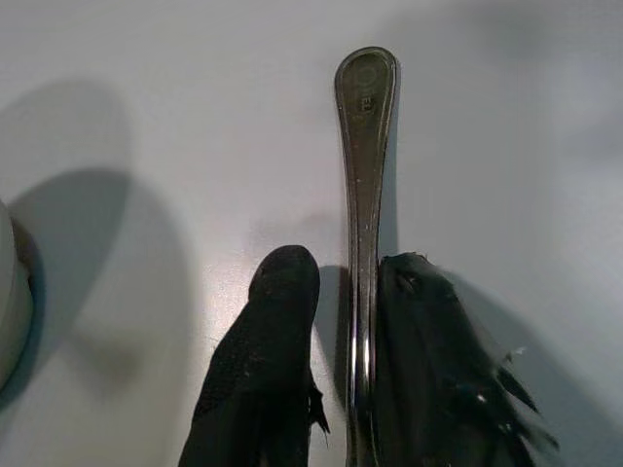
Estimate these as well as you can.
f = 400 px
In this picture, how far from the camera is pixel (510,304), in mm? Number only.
90
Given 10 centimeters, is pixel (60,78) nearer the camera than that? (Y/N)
N
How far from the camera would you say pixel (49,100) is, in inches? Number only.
7.4
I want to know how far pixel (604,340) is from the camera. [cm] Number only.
8.2
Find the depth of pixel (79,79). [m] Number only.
0.184
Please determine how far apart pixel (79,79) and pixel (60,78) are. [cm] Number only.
1.6
